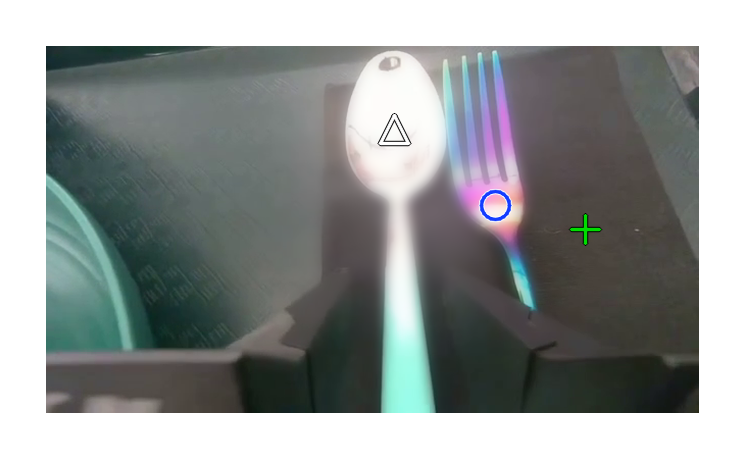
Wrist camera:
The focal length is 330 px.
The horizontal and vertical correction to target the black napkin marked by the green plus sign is 6.0 cm to the right and 1.8 cm up.
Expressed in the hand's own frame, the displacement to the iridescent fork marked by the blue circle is 3.4 cm to the right, 2.2 cm up and 1.8 cm forward.
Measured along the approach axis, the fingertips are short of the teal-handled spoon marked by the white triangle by 4.0 cm.
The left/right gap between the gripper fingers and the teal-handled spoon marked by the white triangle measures 0.2 cm to the left.
